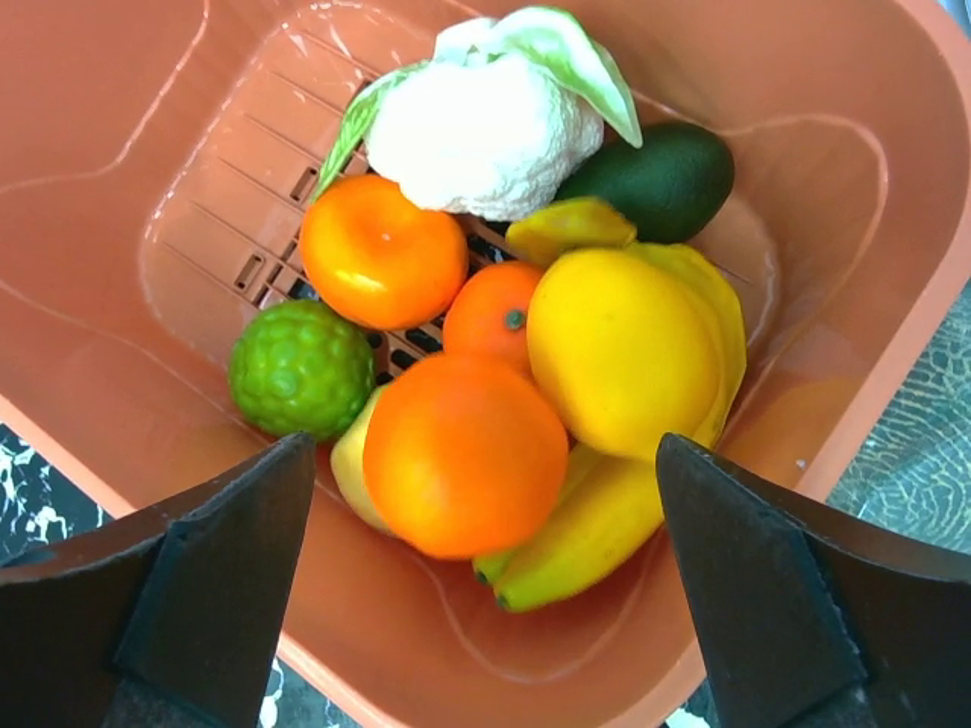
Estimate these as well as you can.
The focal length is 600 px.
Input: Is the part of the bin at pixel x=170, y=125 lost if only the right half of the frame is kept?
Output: yes
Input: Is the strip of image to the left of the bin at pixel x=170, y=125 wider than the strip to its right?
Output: no
